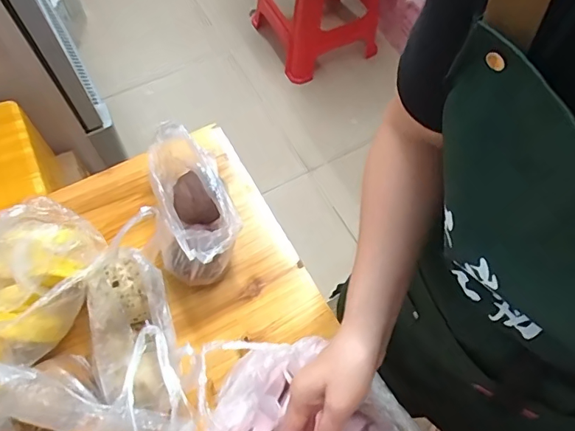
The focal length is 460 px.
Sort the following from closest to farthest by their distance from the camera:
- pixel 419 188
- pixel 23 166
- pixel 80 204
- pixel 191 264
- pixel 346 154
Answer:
pixel 419 188 < pixel 191 264 < pixel 80 204 < pixel 23 166 < pixel 346 154

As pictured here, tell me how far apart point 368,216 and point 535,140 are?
18.2 cm

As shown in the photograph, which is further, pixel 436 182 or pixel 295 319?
pixel 295 319

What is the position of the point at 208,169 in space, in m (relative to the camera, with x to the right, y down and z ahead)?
(-0.102, -0.059, 0.596)

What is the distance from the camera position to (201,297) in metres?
0.62

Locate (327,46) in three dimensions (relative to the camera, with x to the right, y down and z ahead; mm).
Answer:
(146, -613, 1673)

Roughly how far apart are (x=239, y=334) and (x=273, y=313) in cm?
5.3

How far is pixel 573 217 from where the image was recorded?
24.8 cm

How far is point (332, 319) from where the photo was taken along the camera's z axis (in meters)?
0.62

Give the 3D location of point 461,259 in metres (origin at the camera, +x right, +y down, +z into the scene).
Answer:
(0.127, 0.032, 0.337)

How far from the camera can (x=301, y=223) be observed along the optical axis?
154.0 cm

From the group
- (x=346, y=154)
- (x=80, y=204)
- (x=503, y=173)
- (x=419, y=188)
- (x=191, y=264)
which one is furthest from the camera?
(x=346, y=154)

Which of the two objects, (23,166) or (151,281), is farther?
(23,166)

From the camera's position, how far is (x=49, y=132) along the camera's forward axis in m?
1.07

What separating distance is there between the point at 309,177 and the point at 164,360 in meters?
1.19

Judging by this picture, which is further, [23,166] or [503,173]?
[23,166]

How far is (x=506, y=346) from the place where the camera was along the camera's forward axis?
1.436 ft

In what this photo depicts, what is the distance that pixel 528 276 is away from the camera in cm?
29.7

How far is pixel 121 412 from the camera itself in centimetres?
41.1

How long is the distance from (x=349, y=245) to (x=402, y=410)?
108.7 centimetres

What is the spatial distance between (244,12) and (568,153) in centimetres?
206.1

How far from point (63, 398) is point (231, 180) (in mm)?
364

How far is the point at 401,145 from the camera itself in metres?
0.42
